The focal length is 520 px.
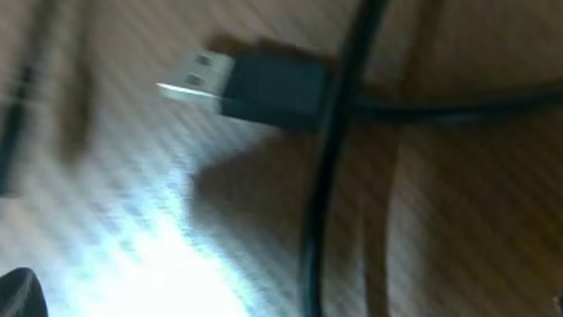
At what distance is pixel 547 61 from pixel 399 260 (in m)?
0.05

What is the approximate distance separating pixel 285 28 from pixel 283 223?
45 mm

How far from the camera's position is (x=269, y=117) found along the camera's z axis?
0.12m

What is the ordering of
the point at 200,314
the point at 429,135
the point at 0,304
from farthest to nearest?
the point at 200,314 → the point at 429,135 → the point at 0,304

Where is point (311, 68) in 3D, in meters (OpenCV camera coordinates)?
(0.007, -0.020, 0.114)

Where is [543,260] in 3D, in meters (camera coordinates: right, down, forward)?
(0.055, 0.021, 0.110)

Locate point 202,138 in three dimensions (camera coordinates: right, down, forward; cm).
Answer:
(-1.9, -0.5, 12.5)

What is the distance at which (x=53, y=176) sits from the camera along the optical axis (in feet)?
0.45

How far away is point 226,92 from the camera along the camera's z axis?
11.5cm

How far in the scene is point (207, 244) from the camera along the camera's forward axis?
0.13 metres

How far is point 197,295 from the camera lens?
0.13 meters

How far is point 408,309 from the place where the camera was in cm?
11.9

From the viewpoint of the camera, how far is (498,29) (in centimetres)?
10.6

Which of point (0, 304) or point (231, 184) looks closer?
point (0, 304)

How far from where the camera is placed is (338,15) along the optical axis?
0.11 m

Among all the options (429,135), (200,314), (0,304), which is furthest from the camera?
(200,314)

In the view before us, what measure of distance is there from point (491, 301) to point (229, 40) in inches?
3.26

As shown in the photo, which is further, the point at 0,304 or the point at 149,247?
the point at 149,247

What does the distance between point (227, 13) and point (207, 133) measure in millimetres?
29

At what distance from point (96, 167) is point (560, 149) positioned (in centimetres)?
10.9

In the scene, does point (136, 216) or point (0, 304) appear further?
point (136, 216)

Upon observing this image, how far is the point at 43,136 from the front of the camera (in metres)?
0.14

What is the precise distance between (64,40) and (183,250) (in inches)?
2.40
